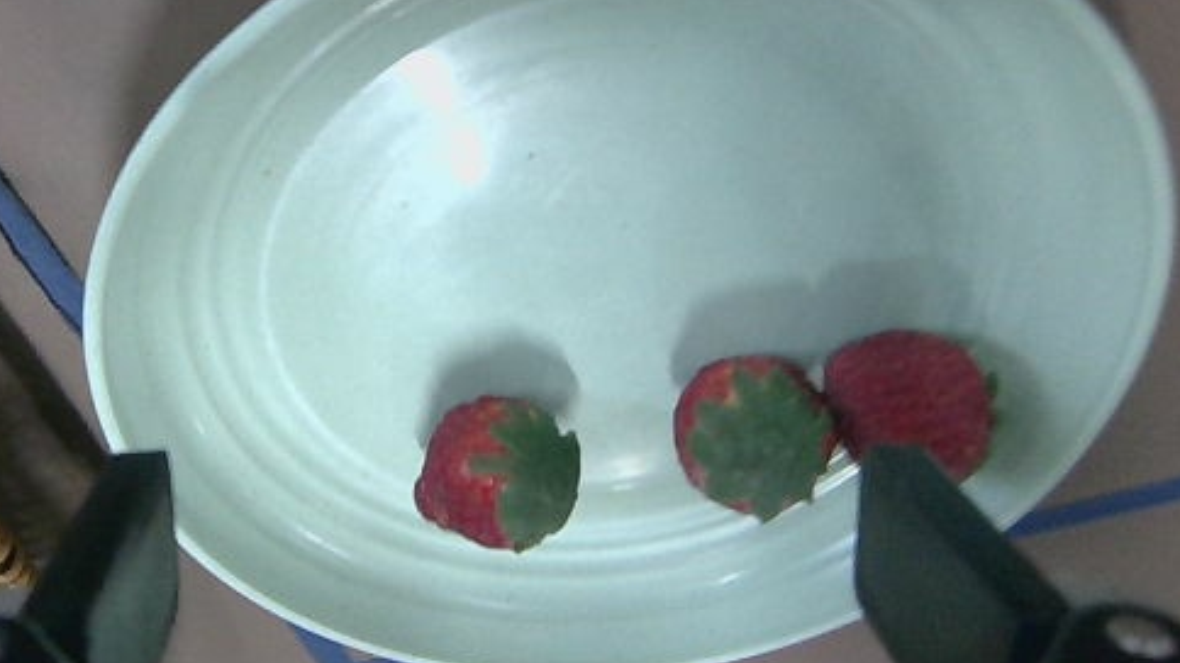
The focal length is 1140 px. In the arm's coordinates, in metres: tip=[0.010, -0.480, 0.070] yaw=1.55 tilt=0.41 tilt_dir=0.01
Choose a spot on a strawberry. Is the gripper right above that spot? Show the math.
Strawberry: pixel (501, 469)
Where the gripper would land: (492, 203)
Error right in the image ≈ 0.001 m
Error up in the image ≈ -0.058 m
Image right, in the arm's axes = (cos(yaw), sin(yaw)) = (cos(1.55), sin(1.55)) = (0.021, 1.000)
Image up, in the arm's axes = (-sin(yaw), cos(yaw)) = (-1.000, 0.021)
Move = error right × image right + error up × image up = 0.001 × (0.021, 1.000) + (-0.058) × (-1.000, 0.021) = (0.058, 0.000) m
Target = tip + move = (0.010, -0.480) + (0.058, 0.000) = (0.068, -0.480) m
Length of the move = √(0.058² + 0.000²) = 0.058 m
Lined up (within 0.02 m)? 0.058 ≥ 0.02, so no
